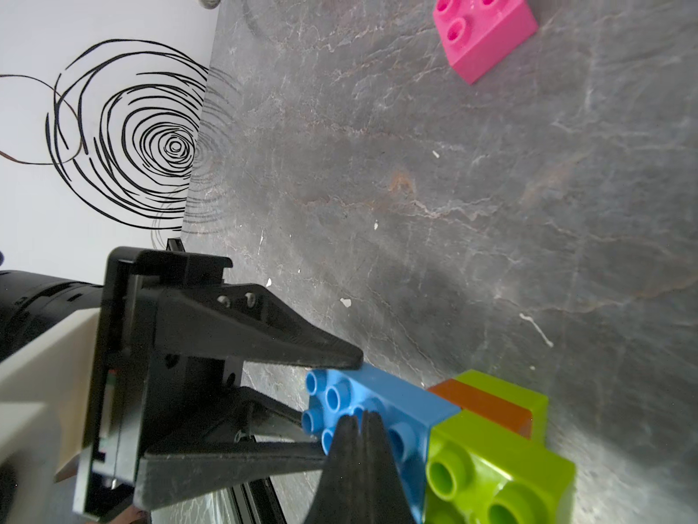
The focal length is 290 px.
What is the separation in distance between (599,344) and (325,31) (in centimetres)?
26.4

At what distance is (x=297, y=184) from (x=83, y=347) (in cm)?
18.0

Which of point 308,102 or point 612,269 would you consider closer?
point 612,269

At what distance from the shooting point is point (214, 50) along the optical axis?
0.46 meters

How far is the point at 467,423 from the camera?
0.277 feet

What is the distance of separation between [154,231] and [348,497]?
0.70m

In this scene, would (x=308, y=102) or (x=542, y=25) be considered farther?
(x=308, y=102)

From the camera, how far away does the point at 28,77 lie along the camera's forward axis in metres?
0.44

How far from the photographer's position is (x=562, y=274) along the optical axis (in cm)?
10.9

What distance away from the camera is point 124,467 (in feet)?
0.36

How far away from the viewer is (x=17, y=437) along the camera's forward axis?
0.07 m

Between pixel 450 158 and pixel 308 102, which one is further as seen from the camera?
pixel 308 102

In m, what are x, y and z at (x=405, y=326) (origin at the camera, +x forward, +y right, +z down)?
(0.164, 0.032, 0.034)

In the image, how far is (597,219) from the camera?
0.10m

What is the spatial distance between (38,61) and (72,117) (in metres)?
0.07

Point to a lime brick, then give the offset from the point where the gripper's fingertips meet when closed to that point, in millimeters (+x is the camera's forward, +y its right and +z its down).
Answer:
(493, 463), offset (-25, 31, -5)

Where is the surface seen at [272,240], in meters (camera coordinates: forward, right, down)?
(0.290, -0.075, -0.019)

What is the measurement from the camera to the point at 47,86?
0.45 metres
